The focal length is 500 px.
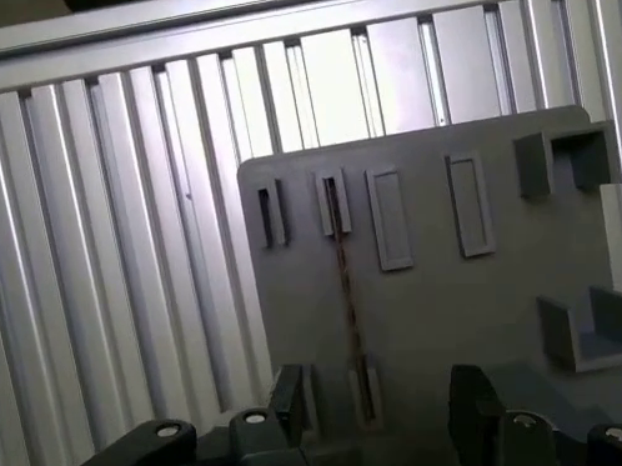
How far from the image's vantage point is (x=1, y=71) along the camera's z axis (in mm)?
293

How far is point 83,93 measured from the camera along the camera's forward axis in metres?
0.293

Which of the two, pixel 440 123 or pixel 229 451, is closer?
pixel 229 451

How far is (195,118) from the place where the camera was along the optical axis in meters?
0.291

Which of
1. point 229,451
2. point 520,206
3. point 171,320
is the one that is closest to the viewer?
point 229,451

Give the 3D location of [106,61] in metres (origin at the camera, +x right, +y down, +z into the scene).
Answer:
(-0.118, -0.099, 0.291)

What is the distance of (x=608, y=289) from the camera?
0.876 ft

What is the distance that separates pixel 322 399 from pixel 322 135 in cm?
15.4

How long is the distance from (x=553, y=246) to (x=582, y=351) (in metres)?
0.060

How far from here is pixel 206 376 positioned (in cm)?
30.0

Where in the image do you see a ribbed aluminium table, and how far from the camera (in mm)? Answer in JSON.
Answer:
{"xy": [86, 299], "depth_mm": 300}

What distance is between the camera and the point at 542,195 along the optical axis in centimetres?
25.4

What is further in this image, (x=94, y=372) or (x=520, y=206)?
(x=94, y=372)

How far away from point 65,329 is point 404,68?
0.253 metres

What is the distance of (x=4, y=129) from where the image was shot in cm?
29.6

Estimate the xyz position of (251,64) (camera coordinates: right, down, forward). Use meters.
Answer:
(-0.034, -0.098, 0.288)

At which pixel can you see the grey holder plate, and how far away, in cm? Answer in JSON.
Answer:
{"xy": [461, 299], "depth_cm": 28.3}

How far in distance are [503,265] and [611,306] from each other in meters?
0.061

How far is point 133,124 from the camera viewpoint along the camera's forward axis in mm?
293
